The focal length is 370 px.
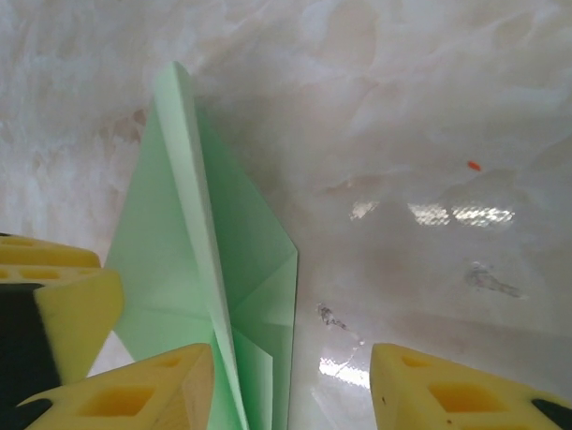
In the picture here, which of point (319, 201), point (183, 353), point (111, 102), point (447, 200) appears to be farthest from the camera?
point (111, 102)

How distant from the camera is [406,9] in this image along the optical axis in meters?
0.12

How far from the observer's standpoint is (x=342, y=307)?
0.13m

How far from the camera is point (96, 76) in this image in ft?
0.72

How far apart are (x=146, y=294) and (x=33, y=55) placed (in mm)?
223

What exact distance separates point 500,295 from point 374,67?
0.08 meters

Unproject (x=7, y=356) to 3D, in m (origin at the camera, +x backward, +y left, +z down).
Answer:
(-0.085, 0.065, 0.033)

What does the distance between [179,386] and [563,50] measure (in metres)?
0.12

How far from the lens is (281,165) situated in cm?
14.3

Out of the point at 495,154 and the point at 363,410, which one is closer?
the point at 495,154

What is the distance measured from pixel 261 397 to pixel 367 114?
0.12m

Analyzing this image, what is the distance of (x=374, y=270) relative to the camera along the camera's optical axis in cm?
12.1

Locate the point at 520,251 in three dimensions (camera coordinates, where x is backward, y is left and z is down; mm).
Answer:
(-97, -63, 10)

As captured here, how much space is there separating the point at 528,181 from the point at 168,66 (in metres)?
0.16

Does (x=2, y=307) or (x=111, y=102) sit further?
(x=111, y=102)

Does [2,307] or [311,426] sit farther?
[311,426]

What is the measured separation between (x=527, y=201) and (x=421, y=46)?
0.06 m

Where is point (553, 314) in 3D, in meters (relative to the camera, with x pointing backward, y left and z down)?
(-0.093, -0.069, 0.026)

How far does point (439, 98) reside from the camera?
0.11m

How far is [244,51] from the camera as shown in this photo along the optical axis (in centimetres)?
15.3

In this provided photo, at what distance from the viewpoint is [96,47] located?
0.22 m

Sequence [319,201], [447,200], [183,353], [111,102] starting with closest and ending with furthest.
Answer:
[183,353] → [447,200] → [319,201] → [111,102]

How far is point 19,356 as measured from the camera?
8.7cm
